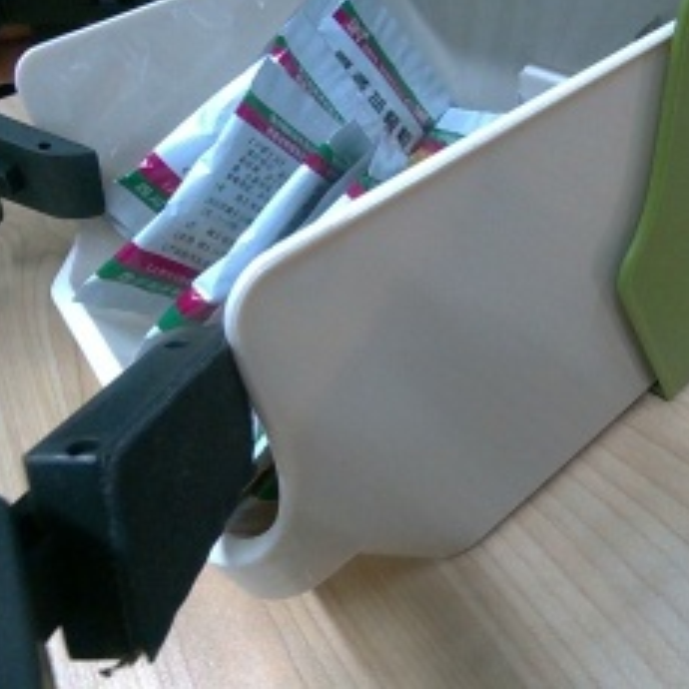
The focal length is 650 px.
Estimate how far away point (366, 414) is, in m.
0.10
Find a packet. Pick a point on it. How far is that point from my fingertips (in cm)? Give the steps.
Where the fingertips would meet: pixel (496, 379), depth ≈ 11.2 cm
Packet: pixel (277, 130), depth ≈ 18.3 cm
Ahead = object depth - fingertip depth = 18.3 - 11.2 = 7.1 cm
Right of the fingertips ≈ -5.6 cm
Down from the fingertips ≈ -6.5 cm
Distance = sqrt(ahead^2 + right^2 + down^2) = sqrt(7.1^2 + (-5.6)^2 + (-6.5)^2) = 11.1 cm
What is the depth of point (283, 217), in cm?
17.6
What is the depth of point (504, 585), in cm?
16.4
